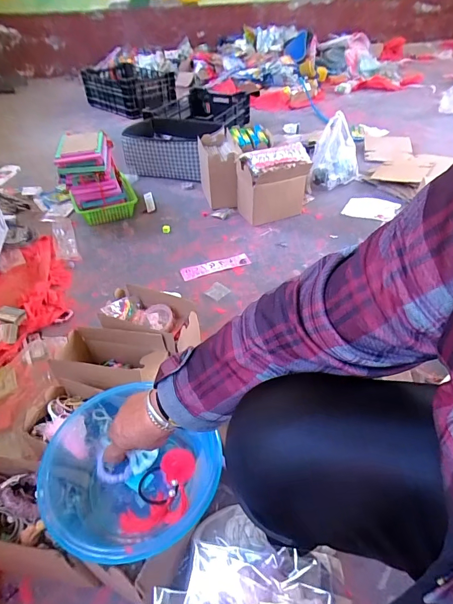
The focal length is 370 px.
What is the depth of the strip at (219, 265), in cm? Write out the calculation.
Edges: (181, 276), (249, 258)
Physical span ≈ 23.4 cm
Span in pixels = sqrt((249 - 181)^2 + (276 - 258)^2) = 70 px
Distance = focal length * physical span / span in pixels = 370 * 23.4 / 70 = 123.7 cm
